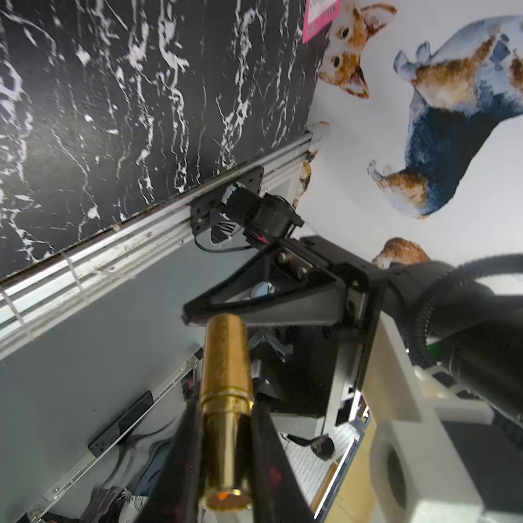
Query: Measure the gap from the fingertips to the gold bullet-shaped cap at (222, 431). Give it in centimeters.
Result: 0.9 centimeters
